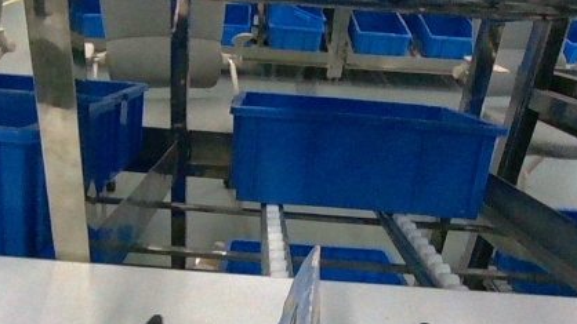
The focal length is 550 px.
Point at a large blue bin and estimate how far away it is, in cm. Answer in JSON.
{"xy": [305, 150], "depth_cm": 95.7}
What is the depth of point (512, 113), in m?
1.112
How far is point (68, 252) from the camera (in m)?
0.569
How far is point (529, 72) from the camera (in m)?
1.091
